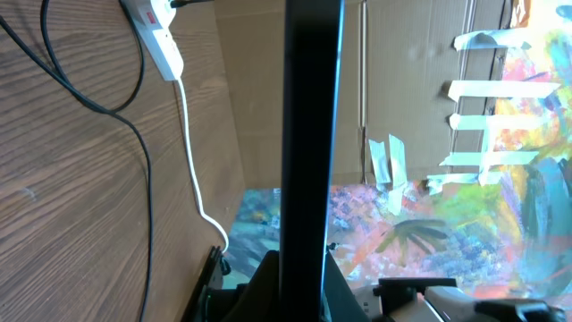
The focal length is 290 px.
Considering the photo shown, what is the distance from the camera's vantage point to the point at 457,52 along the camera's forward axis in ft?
2.858

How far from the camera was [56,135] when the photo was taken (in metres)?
0.301

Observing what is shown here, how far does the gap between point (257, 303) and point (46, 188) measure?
324 mm

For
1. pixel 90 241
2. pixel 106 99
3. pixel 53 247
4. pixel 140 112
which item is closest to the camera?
pixel 53 247

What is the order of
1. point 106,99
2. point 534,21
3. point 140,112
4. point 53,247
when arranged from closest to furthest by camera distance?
point 53,247, point 106,99, point 140,112, point 534,21

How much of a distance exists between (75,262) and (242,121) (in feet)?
2.424

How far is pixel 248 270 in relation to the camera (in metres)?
1.305

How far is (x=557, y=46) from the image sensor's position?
856mm

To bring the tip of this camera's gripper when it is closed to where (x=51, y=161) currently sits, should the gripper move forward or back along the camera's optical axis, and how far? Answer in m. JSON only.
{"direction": "forward", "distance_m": 0.198}

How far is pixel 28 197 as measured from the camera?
267 mm

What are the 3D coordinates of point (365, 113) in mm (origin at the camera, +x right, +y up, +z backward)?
(262, 161, -965)

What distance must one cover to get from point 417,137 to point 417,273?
2.129ft

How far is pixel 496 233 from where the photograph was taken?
45.13 inches

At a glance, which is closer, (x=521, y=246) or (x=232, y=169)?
(x=232, y=169)

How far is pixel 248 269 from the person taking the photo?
1.301 meters

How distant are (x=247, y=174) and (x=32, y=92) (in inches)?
32.53

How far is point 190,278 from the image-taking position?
1.920 ft

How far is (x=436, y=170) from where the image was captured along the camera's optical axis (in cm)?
104.2

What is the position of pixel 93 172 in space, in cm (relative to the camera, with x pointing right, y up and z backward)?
(-23.4, -1.3, -34.8)

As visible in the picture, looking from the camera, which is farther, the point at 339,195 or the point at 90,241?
the point at 339,195

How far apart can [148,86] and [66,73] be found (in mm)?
167

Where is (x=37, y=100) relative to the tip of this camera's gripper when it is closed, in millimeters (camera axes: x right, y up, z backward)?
(-245, 94, -188)

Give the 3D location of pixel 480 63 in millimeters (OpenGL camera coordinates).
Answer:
(593, 299, -882)

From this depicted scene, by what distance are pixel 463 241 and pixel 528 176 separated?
1.113 ft

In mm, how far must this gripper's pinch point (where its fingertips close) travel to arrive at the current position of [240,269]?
1303

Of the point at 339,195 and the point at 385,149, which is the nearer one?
the point at 385,149

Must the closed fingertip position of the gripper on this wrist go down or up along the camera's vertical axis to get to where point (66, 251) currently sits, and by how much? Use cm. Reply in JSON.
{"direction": "down", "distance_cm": 6.2}
